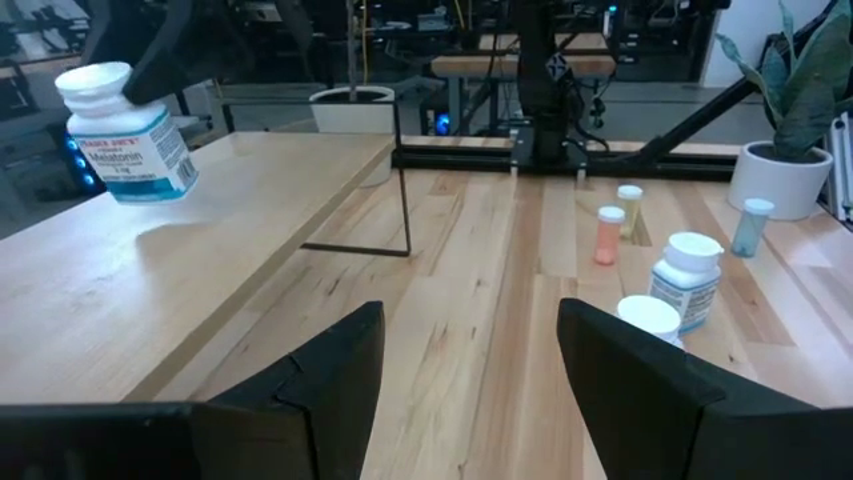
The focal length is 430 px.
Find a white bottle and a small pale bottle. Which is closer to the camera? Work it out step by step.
White bottle: pixel (125, 134), depth ~ 25.1 cm
Small pale bottle: pixel (611, 214), depth ~ 46.0 cm
Compare the depths: 25.1 < 46.0
Answer: white bottle
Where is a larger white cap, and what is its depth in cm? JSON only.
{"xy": [695, 251], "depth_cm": 34.8}
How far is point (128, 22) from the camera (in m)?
0.275
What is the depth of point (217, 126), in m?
3.994
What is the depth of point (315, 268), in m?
0.510
